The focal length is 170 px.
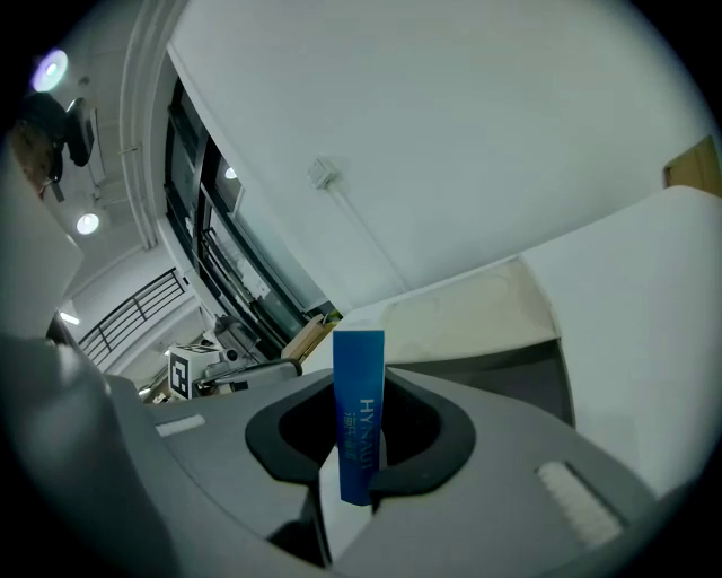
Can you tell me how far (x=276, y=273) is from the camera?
158.0 cm

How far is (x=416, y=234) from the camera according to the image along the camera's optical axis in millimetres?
503

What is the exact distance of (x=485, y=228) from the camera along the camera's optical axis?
1.333 feet

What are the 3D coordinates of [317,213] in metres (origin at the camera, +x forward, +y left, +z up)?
(0.614, 0.173, 0.278)

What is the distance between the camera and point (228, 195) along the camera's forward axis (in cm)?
135.1

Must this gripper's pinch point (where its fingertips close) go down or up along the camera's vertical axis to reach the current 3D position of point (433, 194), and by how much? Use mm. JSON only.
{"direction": "up", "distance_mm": 309}

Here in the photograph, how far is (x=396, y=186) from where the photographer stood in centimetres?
45.4

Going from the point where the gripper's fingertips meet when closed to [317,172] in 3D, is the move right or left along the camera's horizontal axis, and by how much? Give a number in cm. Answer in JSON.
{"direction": "left", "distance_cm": 14.4}

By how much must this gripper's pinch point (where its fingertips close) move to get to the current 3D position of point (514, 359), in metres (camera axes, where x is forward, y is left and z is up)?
(0.017, -0.154, -0.018)

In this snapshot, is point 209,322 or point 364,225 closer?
point 364,225

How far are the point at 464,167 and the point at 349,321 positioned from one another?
0.648 meters

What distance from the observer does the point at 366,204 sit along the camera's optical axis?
20.54 inches

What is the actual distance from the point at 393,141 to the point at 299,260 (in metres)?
0.608

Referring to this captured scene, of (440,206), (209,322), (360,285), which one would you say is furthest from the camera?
(209,322)

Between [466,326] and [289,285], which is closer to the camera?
[466,326]

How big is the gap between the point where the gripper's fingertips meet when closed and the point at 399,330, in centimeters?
16.9

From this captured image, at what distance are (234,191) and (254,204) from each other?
384mm

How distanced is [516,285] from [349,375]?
0.205 metres

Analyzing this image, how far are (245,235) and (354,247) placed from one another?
147.1cm

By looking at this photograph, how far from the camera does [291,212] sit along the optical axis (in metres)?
0.661

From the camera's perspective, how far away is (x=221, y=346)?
2.229 meters

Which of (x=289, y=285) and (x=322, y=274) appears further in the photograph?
(x=289, y=285)

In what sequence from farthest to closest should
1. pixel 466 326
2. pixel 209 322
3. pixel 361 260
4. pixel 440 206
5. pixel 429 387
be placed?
pixel 209 322 → pixel 361 260 → pixel 440 206 → pixel 466 326 → pixel 429 387

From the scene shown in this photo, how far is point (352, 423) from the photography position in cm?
7.6

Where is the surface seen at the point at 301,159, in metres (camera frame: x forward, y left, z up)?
(0.516, 0.221, 0.460)

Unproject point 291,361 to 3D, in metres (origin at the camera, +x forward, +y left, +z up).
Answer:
(0.190, 0.087, -0.093)
